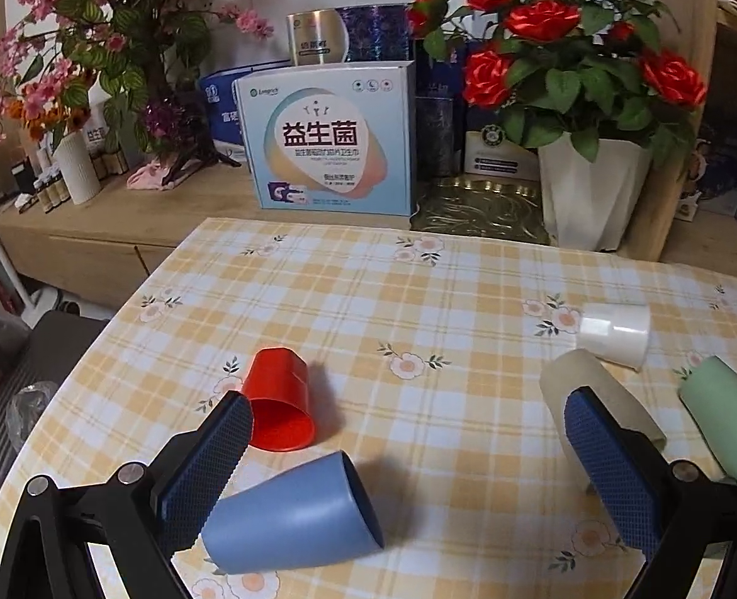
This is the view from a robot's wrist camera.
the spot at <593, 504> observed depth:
22.4 centimetres.
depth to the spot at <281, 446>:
29.3 centimetres.
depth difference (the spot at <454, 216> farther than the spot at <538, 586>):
39.9 centimetres.
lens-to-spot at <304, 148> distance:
56.0 centimetres.
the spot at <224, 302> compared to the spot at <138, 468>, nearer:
The spot at <138, 468>.
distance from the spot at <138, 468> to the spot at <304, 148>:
56.0 centimetres.
